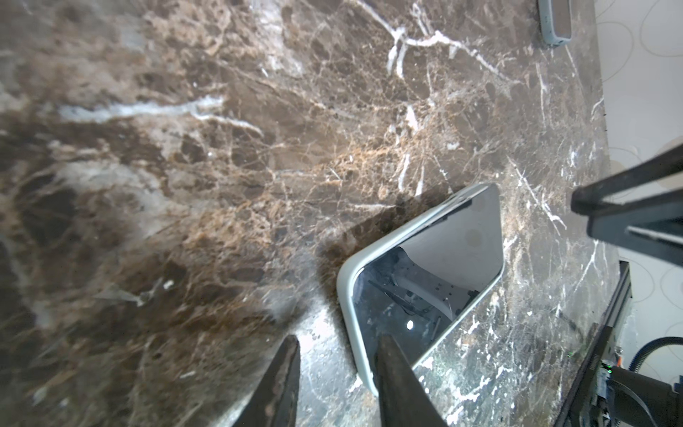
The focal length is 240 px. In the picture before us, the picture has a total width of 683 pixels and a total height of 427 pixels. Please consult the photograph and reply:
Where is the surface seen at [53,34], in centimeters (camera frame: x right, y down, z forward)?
(-8.7, -5.1, 7.3)

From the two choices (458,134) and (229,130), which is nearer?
(229,130)

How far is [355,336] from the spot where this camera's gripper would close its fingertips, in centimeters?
2.4

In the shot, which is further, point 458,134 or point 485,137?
point 485,137

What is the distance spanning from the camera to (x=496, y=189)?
0.589 feet

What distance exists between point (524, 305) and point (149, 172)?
314 mm

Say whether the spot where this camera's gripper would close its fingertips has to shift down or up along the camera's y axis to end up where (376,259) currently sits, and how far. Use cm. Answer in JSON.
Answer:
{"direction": "up", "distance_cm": 2.9}

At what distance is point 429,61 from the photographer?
168 mm

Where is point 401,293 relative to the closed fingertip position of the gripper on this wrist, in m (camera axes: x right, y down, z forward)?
(0.035, -0.010, 0.036)

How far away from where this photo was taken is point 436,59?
0.17 meters

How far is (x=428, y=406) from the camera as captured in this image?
2.41 inches

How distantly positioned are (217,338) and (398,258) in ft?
0.29

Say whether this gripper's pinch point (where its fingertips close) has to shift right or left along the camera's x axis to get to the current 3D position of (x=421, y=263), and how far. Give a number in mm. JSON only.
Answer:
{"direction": "right", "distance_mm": 49}

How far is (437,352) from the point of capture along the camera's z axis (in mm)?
165

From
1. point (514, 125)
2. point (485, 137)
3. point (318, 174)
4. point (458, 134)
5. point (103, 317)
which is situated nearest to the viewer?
point (103, 317)

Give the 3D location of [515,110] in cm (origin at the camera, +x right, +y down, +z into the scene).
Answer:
(17.7, -9.6, 23.9)

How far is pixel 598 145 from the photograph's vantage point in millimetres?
401

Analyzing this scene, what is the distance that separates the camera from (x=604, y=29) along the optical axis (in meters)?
0.45

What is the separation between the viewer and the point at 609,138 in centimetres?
46.0

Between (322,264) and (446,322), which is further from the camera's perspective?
(446,322)

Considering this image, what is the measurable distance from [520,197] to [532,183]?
0.110ft

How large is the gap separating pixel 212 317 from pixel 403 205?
11.5 centimetres

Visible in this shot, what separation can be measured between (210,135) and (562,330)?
41.6 centimetres

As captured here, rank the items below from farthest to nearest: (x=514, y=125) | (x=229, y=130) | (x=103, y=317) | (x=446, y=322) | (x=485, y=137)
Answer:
(x=514, y=125) → (x=485, y=137) → (x=446, y=322) → (x=229, y=130) → (x=103, y=317)

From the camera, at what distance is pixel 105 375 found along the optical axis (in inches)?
3.03

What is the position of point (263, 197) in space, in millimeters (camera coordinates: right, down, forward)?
(-33, -7, 105)

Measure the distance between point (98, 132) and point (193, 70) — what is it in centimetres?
3.8
